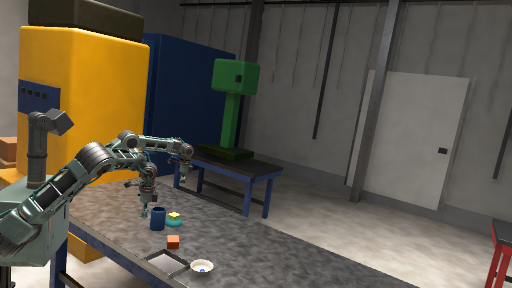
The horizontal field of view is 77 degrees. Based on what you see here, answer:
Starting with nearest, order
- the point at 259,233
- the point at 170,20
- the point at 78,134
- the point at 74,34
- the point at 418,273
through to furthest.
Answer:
the point at 259,233
the point at 74,34
the point at 78,134
the point at 418,273
the point at 170,20

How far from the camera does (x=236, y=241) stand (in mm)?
2210

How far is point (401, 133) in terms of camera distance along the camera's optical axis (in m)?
6.17

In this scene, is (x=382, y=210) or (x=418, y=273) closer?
(x=418, y=273)

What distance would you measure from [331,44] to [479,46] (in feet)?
8.54

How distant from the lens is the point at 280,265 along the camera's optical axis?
1986mm

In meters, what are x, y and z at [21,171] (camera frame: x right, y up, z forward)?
(-3.061, -0.359, 4.224)

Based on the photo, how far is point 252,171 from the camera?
4.31 m

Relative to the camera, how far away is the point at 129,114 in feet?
13.51

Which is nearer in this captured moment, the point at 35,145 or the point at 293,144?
the point at 35,145

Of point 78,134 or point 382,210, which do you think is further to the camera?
point 382,210

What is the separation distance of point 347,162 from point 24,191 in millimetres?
6394

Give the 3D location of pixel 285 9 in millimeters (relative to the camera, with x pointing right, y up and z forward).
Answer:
(684, 3121, 7509)

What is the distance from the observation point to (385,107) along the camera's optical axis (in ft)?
20.66

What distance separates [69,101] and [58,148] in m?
0.58

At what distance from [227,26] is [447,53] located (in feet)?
16.58

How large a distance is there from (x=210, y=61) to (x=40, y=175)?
18.773 ft

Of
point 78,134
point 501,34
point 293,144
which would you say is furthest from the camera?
point 293,144

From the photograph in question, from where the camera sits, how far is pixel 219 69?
4.59m

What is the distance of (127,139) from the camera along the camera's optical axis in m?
1.60

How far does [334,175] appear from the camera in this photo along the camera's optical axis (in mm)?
6963

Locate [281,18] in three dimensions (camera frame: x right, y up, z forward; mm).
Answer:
(585, 2879, 7424)

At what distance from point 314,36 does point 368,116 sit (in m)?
2.30
